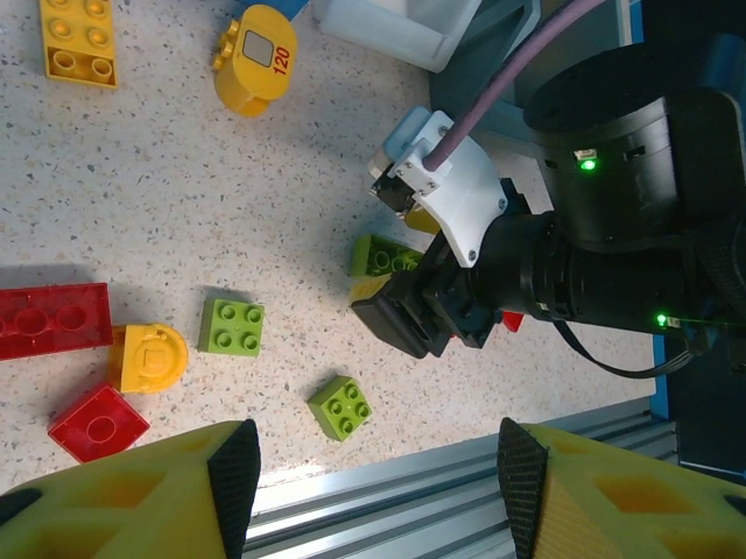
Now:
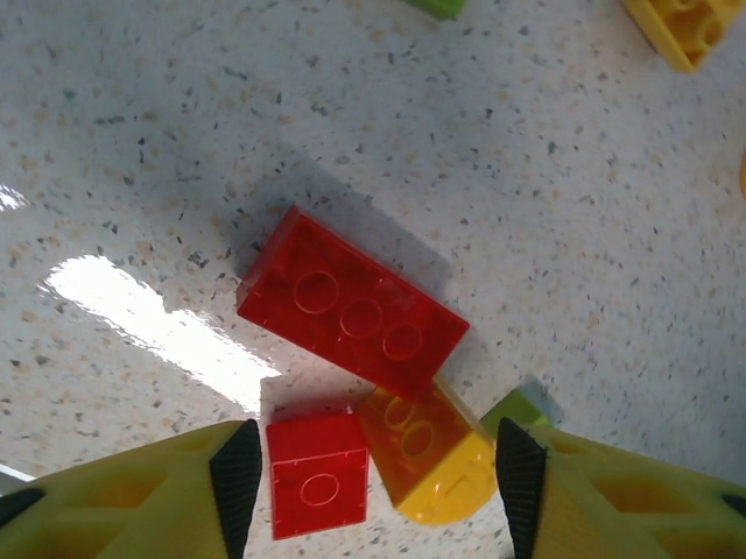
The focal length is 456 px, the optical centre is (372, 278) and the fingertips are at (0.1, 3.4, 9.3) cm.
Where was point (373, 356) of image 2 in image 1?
[61, 336]
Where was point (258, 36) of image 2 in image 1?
out of view
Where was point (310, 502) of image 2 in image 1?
[102, 440]
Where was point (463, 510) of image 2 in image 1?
[173, 366]
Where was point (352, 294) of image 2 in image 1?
[14, 313]
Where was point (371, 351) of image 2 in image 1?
[56, 334]
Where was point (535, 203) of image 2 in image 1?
[110, 200]
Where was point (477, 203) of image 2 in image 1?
[72, 223]
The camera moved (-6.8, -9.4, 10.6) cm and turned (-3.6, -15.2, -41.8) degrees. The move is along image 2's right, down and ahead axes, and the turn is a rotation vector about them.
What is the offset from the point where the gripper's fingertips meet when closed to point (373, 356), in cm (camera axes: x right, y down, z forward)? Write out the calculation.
Match in image 1: (61, 336)
Lens distortion: small
Corrected for the turn = (61, 336) rotated by (3.6, 15.2, 41.8) degrees = (248, 147)
Disparity in y = 147 - 356 = -209 px
Pixels from centre = 147 - 278 = -131 px
Depth = (focal length * move down - pixels from centre * move ahead) / disparity = (456 * (-9.4) - (-131) * 10.6) / (-209) = (-4286.4 - (-1388.6)) / (-209) = -2897.8 / (-209) = 13.9 cm
Right of the camera = (x - centre x) * depth / focal length = (373 - 372) * 13.9 / 456 = 0.0 cm
Down from the camera = (y - centre y) * depth / focal length = (356 - 278) * 13.9 / 456 = 2.4 cm
Offset = (right, down, depth) - fingertips = (0.0, 2.4, 13.9) - (0.1, 3.4, 9.3) = (-0.1, -1.0, 4.6) cm
Between the fingers? no
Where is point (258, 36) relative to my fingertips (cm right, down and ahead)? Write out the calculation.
Match in image 1: out of view, so can't triangulate
Depth by eye ≈ 12.0 cm
Right of the camera ≈ -3.1 cm
Down from the camera ≈ -6.5 cm
Offset = (right, down, depth) - fingertips = (-3.1, -6.5, 12.0) - (0.1, 3.4, 9.3) = (-3.2, -9.9, 2.7) cm
Between the fingers? no
